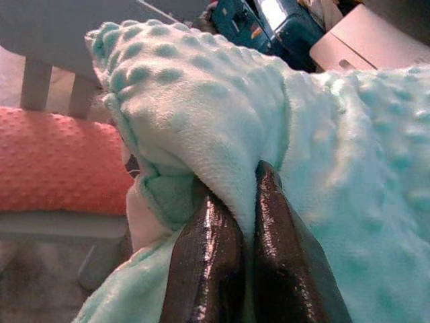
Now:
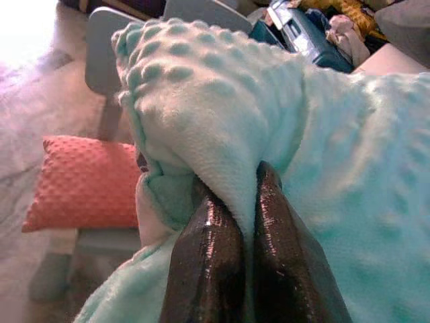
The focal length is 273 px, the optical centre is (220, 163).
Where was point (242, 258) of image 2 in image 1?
on the gripper
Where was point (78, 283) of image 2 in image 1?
[14, 272]
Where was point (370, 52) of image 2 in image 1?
[342, 14]
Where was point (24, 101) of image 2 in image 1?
out of view
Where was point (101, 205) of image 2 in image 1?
[15, 184]
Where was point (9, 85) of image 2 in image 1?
out of view
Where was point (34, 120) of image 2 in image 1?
out of view
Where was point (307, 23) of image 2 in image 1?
out of view
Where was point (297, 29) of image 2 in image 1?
out of view
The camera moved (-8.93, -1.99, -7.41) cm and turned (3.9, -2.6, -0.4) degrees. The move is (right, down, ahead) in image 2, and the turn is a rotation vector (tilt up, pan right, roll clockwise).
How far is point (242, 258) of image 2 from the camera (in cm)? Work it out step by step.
Same point in image 1: it moves with the camera, so can't triangulate
Depth by eye ≈ 6.3 cm
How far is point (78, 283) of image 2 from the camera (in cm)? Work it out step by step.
Same point in image 1: (14, 272)
Lens distortion: small
With the camera's turn undone = (14, 272) rotated by (-3.9, 2.6, 0.4) degrees = (26, 289)
Parallax in x = 26 − 78 = -52 px
Pixels from centre = 26 − 220 = -194 px
Depth = (focal length × move right − pixels from centre × move ahead) / parallax = (273 × (-8.93) − (-194) × (-7.41)) / (-52) = (-2437.89 − 1437.54) / (-52) = -3875.43 / (-52) = 74.5 cm
